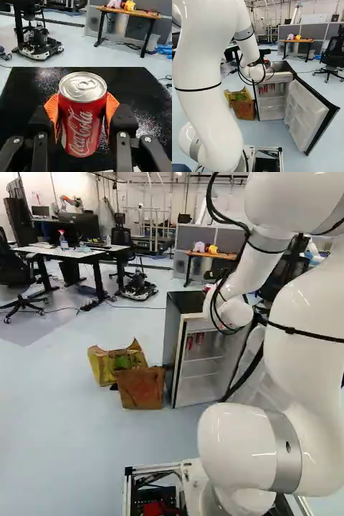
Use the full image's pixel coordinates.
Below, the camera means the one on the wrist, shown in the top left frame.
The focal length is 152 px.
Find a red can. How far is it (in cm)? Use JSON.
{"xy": [83, 127], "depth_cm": 17.3}
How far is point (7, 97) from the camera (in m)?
0.362
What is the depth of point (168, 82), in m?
2.085
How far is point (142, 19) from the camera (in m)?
2.905
